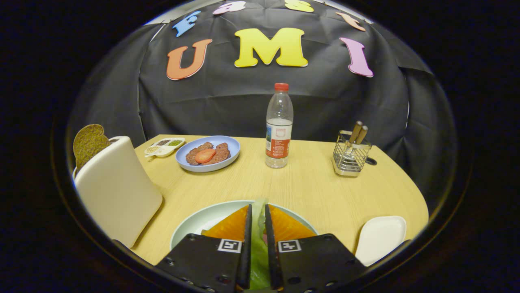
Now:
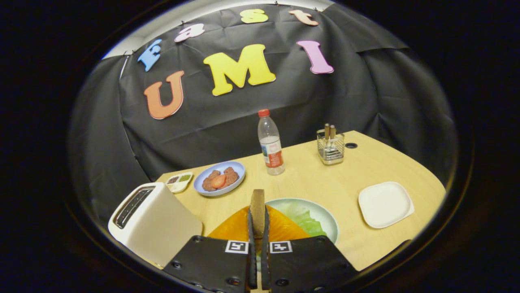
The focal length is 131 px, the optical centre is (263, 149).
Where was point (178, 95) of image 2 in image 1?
[199, 60]
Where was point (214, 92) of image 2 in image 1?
[237, 64]
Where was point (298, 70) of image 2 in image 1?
[335, 63]
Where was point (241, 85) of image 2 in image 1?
[267, 62]
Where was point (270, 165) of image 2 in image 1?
[270, 153]
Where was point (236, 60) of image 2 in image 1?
[269, 38]
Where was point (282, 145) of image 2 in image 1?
[293, 135]
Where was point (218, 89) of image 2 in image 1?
[241, 61]
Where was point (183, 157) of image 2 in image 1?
[185, 122]
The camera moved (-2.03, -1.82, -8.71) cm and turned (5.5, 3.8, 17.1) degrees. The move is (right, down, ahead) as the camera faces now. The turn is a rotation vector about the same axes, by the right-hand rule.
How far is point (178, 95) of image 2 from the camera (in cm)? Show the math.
Match in image 1: (199, 60)
Lens distortion: too large to triangulate
Depth by eye ≈ 58.4 cm
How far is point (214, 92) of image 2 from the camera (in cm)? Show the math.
Match in image 1: (237, 64)
Lens distortion: too large to triangulate
Depth by eye ≈ 62.2 cm
